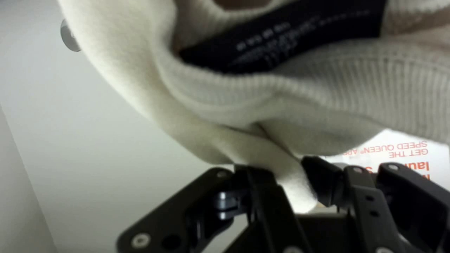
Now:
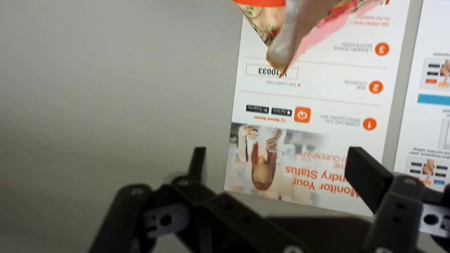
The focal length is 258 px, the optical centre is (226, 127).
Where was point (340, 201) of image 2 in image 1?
hidden
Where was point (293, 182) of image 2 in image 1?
hidden
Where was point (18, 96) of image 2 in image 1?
[58, 169]
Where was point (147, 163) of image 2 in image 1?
hidden
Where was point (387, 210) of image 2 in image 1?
on the gripper
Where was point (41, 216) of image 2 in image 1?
out of view
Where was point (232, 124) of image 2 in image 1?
hidden
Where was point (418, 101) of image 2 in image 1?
out of view
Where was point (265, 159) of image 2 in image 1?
hidden
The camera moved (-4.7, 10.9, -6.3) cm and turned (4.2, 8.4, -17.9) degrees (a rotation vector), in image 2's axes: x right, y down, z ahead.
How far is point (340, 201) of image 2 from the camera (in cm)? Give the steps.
Match in image 1: hidden, so can't triangulate
Depth ≈ 70.9 cm
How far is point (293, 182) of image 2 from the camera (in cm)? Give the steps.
Match in image 1: hidden, so can't triangulate
Depth ≈ 73.2 cm
